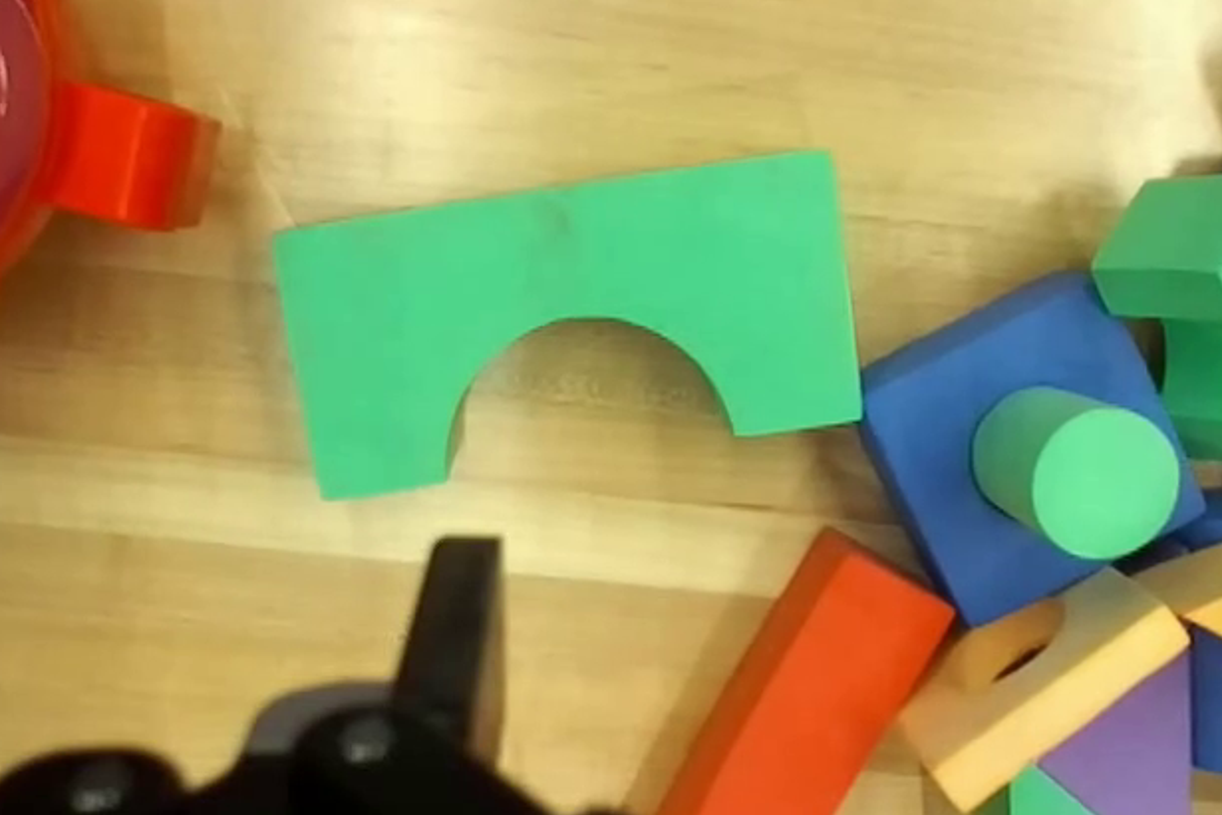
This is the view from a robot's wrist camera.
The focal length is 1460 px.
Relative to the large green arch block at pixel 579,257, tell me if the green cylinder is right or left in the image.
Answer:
right
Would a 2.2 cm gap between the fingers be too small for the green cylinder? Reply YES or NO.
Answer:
YES
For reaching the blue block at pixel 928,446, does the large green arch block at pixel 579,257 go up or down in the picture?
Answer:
down
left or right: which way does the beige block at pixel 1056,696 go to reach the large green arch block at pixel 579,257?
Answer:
left
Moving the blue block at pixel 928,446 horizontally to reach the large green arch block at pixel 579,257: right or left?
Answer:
left
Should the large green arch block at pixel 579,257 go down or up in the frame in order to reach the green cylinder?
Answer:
down
